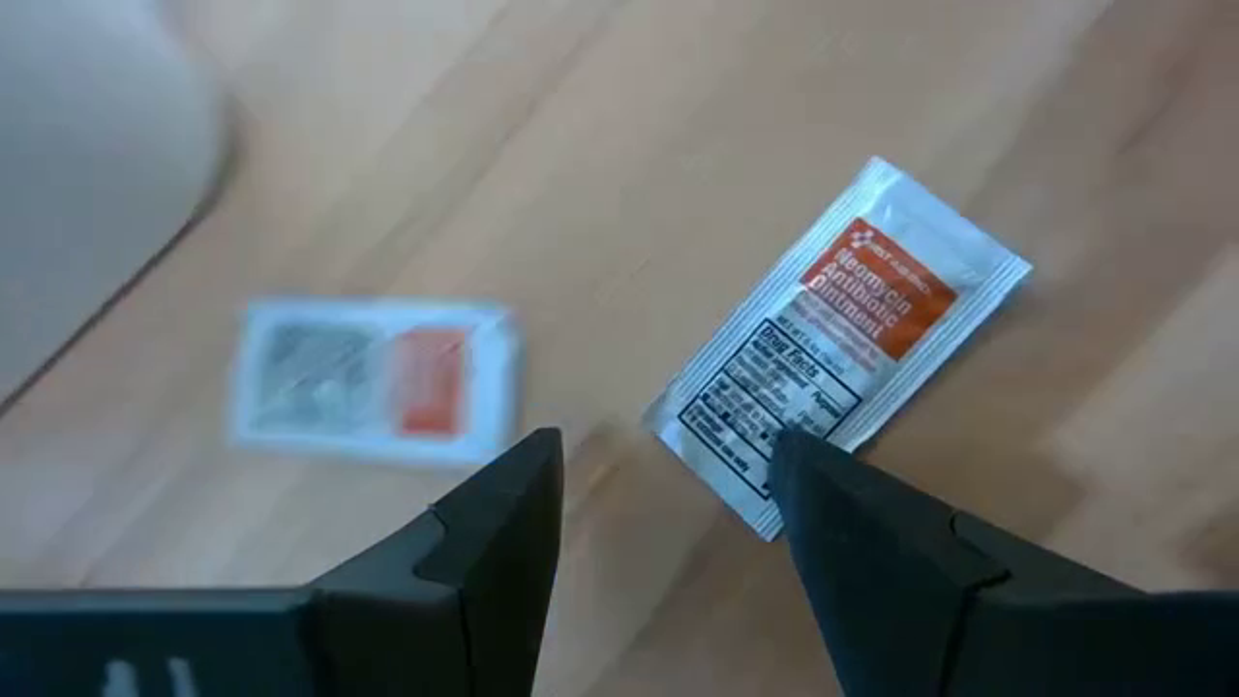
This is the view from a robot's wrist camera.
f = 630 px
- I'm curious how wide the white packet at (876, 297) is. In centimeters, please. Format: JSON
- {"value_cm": 3.1}
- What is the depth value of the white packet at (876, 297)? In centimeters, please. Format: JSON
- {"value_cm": 10.6}
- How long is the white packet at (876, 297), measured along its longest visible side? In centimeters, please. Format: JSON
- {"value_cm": 6.1}
